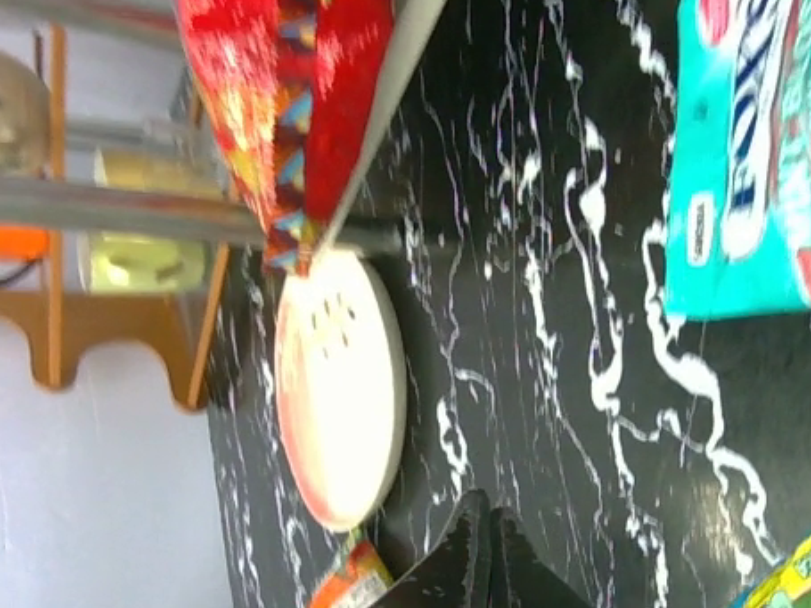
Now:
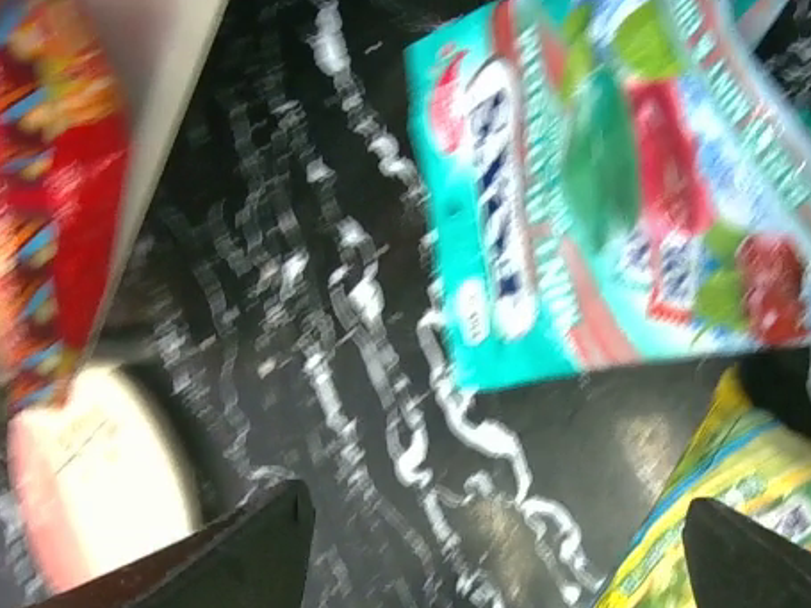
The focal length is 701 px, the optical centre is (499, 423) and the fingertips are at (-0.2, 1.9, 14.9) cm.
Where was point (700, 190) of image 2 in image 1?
out of view
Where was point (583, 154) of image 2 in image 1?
out of view
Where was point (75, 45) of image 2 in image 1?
out of view
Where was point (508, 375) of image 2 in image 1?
[722, 303]
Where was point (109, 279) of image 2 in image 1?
[361, 159]
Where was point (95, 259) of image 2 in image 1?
[348, 135]
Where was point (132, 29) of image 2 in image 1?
out of view
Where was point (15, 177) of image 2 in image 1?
[287, 40]
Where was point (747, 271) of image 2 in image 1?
out of view
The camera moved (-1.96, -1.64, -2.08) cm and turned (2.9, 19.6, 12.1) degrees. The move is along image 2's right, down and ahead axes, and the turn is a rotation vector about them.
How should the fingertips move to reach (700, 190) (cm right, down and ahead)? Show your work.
In image 1: out of view, so can't triangulate
Depth ≈ 18.2 cm
Right of the camera = (x - centre x) × depth / focal length = (700 - 499) × 18.2 / 701 = 5.2 cm
Down from the camera = (y - centre y) × depth / focal length = (190 - 423) × 18.2 / 701 = -6.0 cm
Offset = (right, down, depth) - fingertips = (5.2, -6.0, 18.2) - (-0.2, 1.9, 14.9) = (5.4, -7.9, 3.3) cm
Between the fingers? no
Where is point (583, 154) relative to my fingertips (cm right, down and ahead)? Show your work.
In image 1: out of view, so can't triangulate
Depth ≈ 20.8 cm
Right of the camera = (x - centre x) × depth / focal length = (583 - 499) × 20.8 / 701 = 2.5 cm
Down from the camera = (y - centre y) × depth / focal length = (154 - 423) × 20.8 / 701 = -8.0 cm
Offset = (right, down, depth) - fingertips = (2.5, -8.0, 20.8) - (-0.2, 1.9, 14.9) = (2.7, -9.9, 5.9) cm
Between the fingers? no
